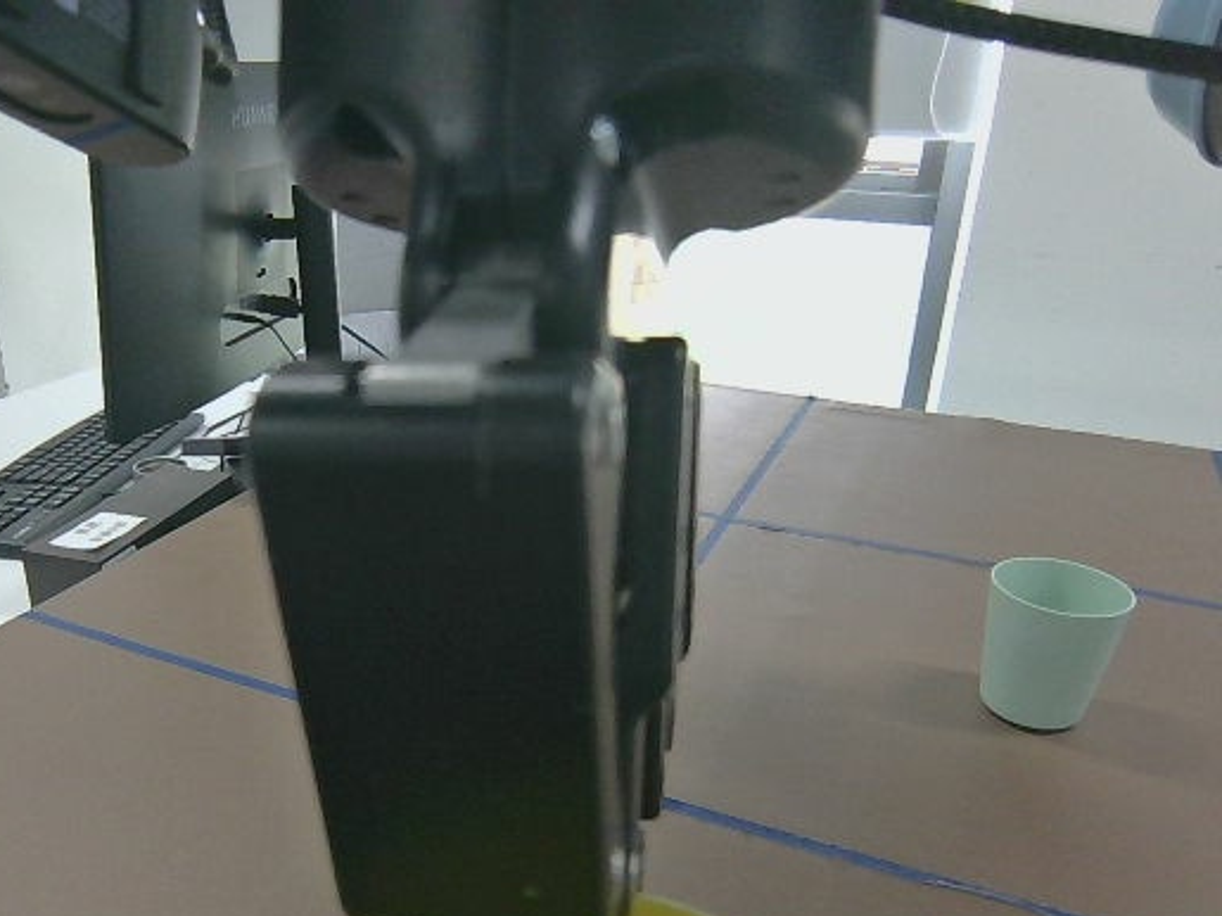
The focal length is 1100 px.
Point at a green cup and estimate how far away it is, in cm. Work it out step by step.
Pixel: (1057, 615)
Endpoints: (1018, 723), (1071, 564)
Apparent size = sqrt((1071 - 1018)^2 + (723 - 564)^2) = 168 px
Actual size ≈ 10.4 cm
Depth = focal length * actual size / apparent size = 1100 * 10.4 / 168 = 68.1 cm
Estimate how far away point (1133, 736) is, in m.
0.65
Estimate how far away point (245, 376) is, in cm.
118.6
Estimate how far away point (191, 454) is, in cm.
120.2
